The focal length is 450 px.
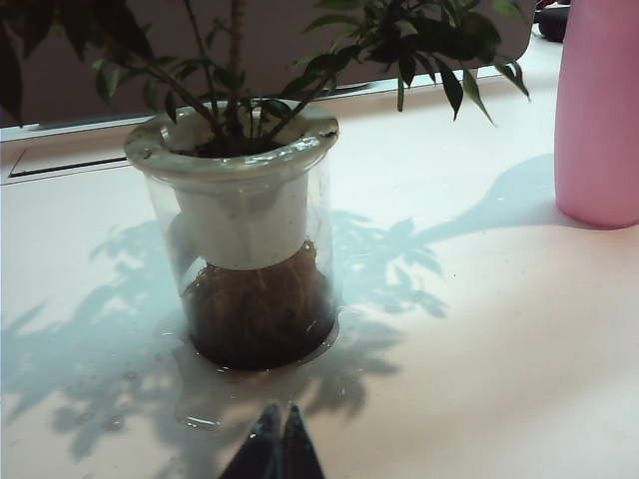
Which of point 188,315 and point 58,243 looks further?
point 58,243

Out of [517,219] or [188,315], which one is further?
[517,219]

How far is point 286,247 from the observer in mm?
254

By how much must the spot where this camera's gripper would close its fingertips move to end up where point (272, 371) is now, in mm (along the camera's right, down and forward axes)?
(-25, 43, 184)

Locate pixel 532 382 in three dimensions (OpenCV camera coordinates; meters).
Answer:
(0.119, 0.083, 0.266)

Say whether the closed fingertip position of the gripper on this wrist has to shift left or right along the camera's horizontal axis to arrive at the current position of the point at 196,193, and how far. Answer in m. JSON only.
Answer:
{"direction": "left", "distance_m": 0.052}

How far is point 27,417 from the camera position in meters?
0.259

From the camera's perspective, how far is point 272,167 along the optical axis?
8.07 inches

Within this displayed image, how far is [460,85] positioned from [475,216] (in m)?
0.222

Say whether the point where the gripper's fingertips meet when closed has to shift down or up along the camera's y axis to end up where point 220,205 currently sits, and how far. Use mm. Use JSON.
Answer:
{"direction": "up", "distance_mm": 55}

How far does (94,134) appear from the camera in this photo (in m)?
0.641

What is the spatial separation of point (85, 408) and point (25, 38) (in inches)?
8.17

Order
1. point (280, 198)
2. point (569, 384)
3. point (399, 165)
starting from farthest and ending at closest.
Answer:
point (399, 165), point (569, 384), point (280, 198)

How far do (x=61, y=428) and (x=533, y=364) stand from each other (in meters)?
0.276

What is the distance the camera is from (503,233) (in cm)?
39.7

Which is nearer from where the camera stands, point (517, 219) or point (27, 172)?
point (517, 219)

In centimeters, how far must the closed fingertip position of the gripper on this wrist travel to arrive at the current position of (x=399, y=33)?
16.8

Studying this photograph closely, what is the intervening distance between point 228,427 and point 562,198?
1.130 ft

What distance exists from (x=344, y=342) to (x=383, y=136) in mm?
370

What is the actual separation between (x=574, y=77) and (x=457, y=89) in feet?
0.603

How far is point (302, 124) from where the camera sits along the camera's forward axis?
0.242 m

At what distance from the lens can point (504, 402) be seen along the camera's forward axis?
0.839 ft

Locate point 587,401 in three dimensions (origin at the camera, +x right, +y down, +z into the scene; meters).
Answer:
(0.145, 0.090, 0.254)

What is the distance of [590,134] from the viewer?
0.356 meters

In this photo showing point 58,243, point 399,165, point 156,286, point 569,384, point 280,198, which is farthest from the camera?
point 399,165

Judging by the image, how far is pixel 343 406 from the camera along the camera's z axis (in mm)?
257

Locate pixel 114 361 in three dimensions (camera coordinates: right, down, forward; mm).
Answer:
(-137, 77, 291)
